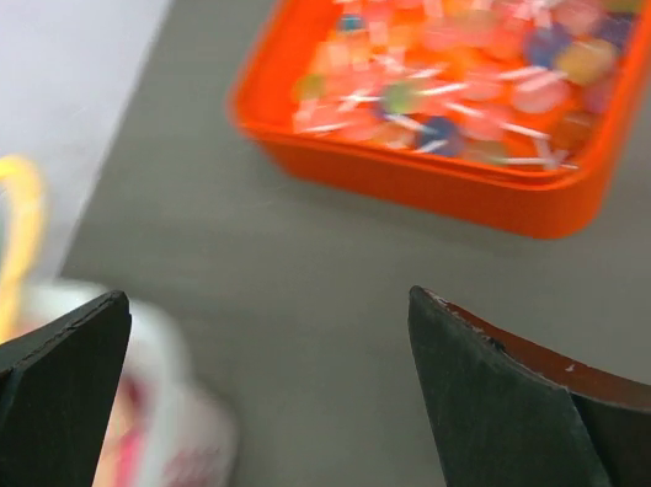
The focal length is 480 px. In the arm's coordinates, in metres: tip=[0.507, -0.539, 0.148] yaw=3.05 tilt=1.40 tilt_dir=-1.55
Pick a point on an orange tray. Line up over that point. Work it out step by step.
Orange tray: at (543, 204)
Going straight down, the gripper lands at: (389, 372)
Offset right in the picture ~ 0.082 m
Offset up in the picture ~ 0.049 m
Picture right, in the arm's axes = (cos(yaw), sin(yaw)) = (cos(3.05), sin(3.05)) = (-0.996, 0.091)
Picture up, in the arm's axes = (-sin(yaw), cos(yaw)) = (-0.091, -0.996)
Move = offset right * picture right + offset up * picture up = 0.082 * (-0.996, 0.091) + 0.049 * (-0.091, -0.996) = (-0.086, -0.041) m
Target = tip + move = (0.507, -0.539) + (-0.086, -0.041) = (0.421, -0.580) m
Length of the move = sqrt((-0.086)**2 + (-0.041)**2) = 0.095 m
Lined up before the move (within 0.02 m)? 0.095 >= 0.02, so no
